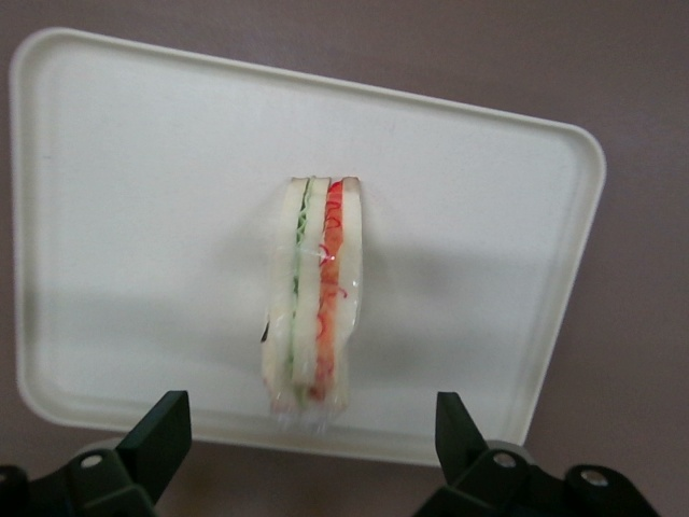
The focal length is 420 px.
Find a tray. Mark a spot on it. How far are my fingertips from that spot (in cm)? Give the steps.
Where the fingertips would meet: pixel (316, 398), depth ≈ 16.3 cm
Tray: pixel (140, 215), depth ≈ 28.4 cm
Ahead = object depth - fingertip depth = 28.4 - 16.3 = 12.1 cm
Right of the fingertips ≈ -12.9 cm
Down from the fingertips ≈ -8.5 cm
Straight-line distance = √(ahead² + right² + down²) = √(12.1² + (-12.9)² + (-8.5)²) = 19.6 cm
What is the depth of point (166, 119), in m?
0.270
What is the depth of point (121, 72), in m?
0.262
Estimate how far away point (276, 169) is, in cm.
28.1
